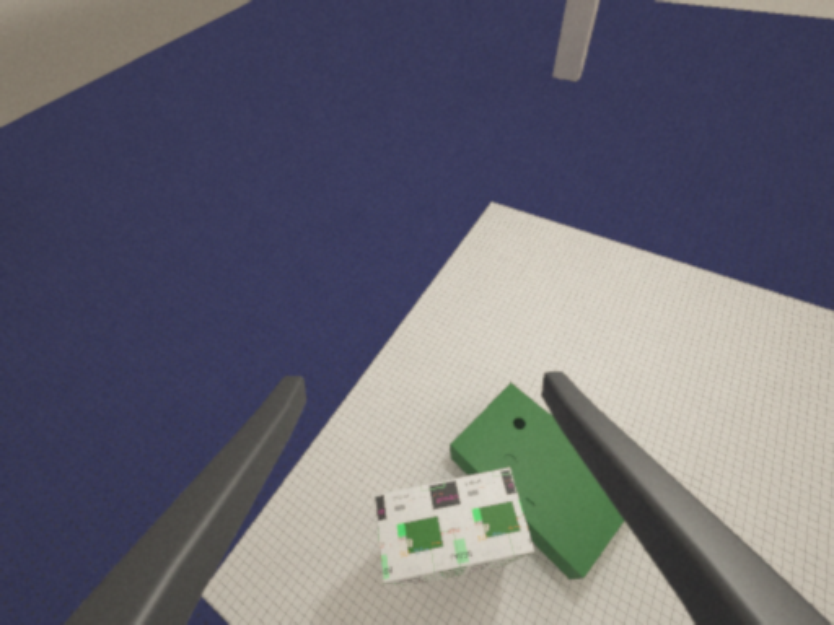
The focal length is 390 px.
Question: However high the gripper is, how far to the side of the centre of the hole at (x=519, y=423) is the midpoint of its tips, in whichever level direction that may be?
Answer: Around 7 inches.

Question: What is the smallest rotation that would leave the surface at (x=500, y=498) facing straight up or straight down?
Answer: Around 0°.

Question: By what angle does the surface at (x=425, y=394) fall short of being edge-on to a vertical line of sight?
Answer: Around 90°.

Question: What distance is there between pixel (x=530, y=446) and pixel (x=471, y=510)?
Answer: Around 9 inches.

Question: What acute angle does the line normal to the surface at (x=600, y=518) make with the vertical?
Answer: Around 0°.

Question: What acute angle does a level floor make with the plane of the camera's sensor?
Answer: Around 35°.

